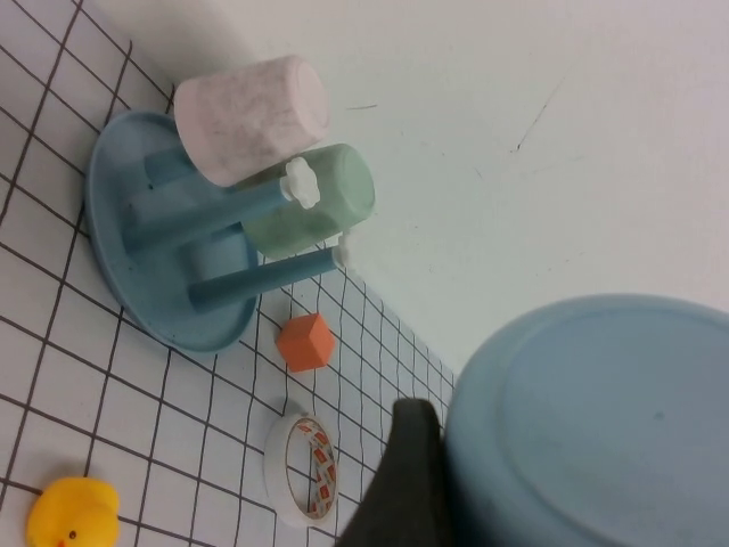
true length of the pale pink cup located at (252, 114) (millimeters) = 104
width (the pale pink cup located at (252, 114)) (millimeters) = 67
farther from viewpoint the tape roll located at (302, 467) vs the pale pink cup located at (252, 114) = tape roll
